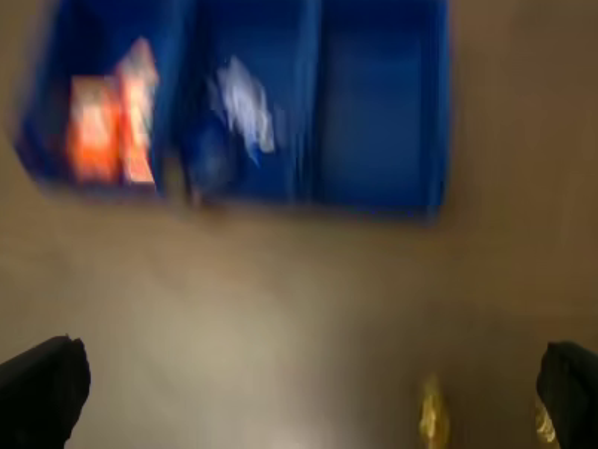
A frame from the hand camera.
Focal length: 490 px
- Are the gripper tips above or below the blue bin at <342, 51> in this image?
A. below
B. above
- A
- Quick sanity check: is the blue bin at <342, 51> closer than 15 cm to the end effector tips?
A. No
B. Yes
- A
